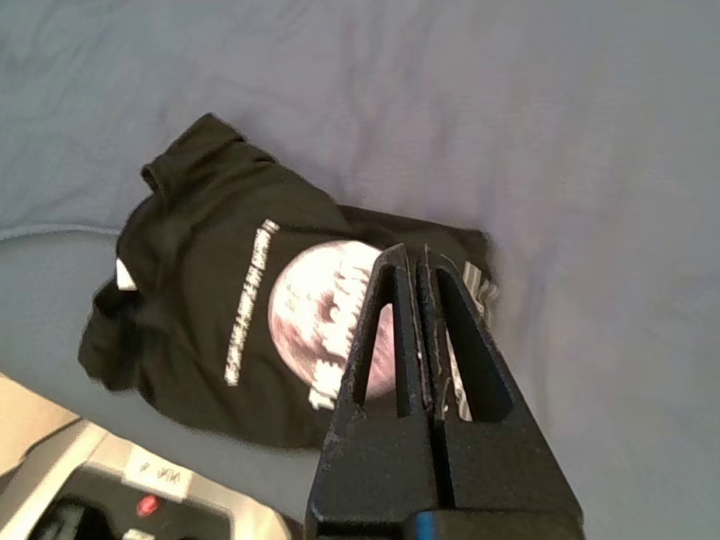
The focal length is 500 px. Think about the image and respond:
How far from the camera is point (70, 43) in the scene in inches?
20.78

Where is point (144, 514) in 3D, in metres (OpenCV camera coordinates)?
(-0.339, 0.384, 0.787)

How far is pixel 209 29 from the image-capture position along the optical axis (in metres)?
0.55

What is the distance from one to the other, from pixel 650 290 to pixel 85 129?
0.58 meters

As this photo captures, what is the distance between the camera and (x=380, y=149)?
0.52 m

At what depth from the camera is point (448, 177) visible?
50.9 centimetres

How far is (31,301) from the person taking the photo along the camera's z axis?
1.568ft

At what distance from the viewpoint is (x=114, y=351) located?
1.408 feet

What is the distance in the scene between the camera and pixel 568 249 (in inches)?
18.89

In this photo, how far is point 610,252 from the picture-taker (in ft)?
1.57

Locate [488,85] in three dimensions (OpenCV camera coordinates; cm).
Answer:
(13.5, -19.5, 52.8)

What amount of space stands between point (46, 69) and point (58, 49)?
1.00 inches

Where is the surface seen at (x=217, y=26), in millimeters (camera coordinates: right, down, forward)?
(-158, -268, 555)

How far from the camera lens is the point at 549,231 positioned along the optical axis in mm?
486

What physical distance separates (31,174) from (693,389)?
0.66m

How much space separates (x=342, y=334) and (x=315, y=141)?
0.21 metres

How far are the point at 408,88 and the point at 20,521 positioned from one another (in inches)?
32.74

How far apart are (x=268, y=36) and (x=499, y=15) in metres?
0.25
